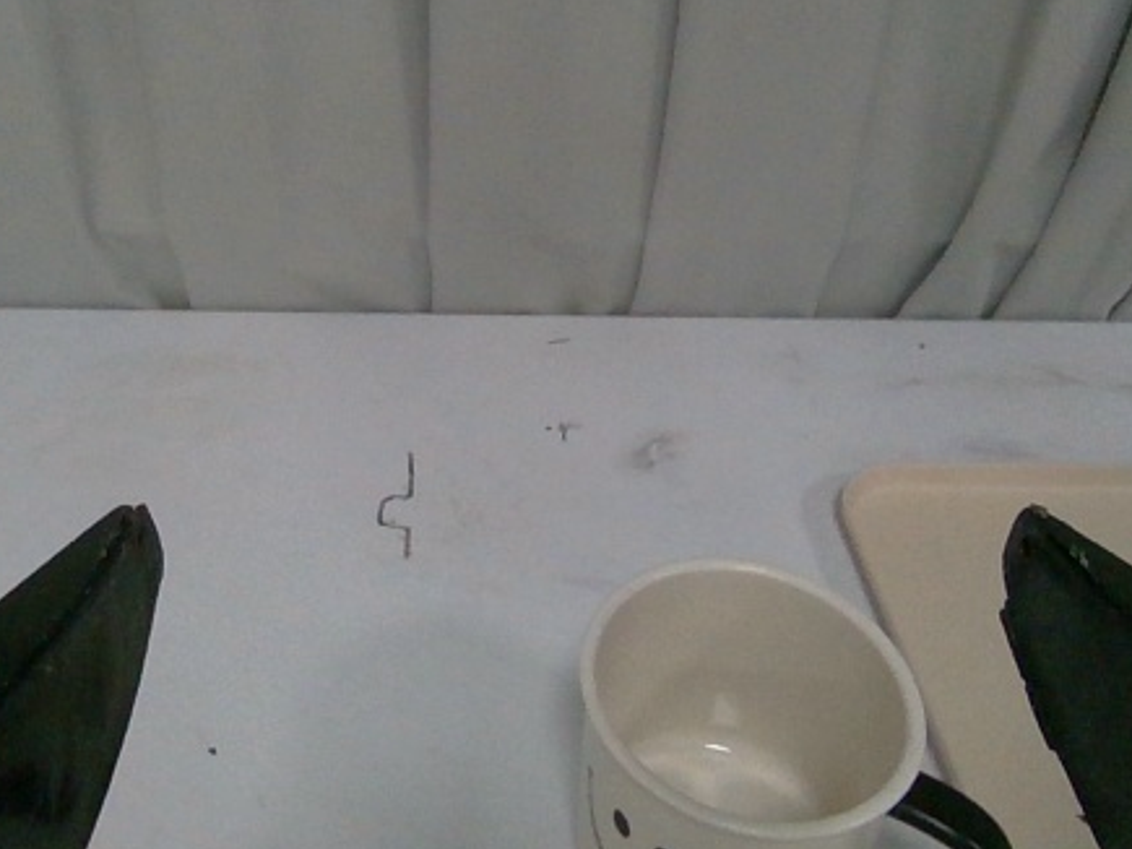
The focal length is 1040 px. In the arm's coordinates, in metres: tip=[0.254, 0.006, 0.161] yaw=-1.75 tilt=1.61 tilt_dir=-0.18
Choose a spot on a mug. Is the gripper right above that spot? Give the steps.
Mug: pixel (755, 746)
Where the gripper would land: below the picture
Offset right in the picture ≈ 0.103 m
Offset up in the picture ≈ 0.173 m
Picture right, in the arm's axes = (cos(yaw), sin(yaw)) = (cos(-1.75), sin(-1.75)) = (-0.178, -0.984)
Picture up, in the arm's axes = (-sin(yaw), cos(yaw)) = (0.984, -0.178)
Move = offset right × picture right + offset up × picture up = 0.103 × (-0.178, -0.984) + 0.173 × (0.984, -0.178) = (0.152, -0.132) m
New position = tip + move = (0.254, 0.006) + (0.152, -0.132) = (0.406, -0.126) m
Distance to move = √(0.152² + (-0.132)²) = 0.201 m
Lined up (within 0.02 m)? 0.201 ≥ 0.02, so no
